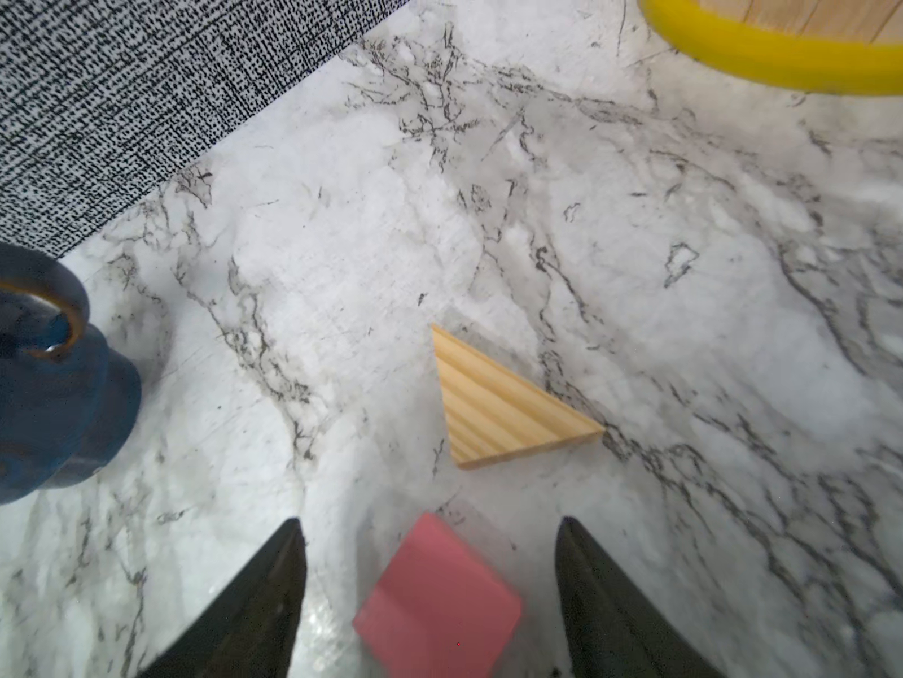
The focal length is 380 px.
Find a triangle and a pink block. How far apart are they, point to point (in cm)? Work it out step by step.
Triangle: at (505, 420), depth ≈ 10.1 cm
Pink block: at (438, 615), depth ≈ 8.7 cm
Difference across the image ≈ 4.3 cm
Depth difference = 10.1 − 8.7 = 1.4 cm
Total distance = √(difference across the image² + depth difference²) = √(4.3² + 1.4²) = 4.5 cm
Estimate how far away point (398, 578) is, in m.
0.092
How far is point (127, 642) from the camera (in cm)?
11.8
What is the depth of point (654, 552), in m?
0.093
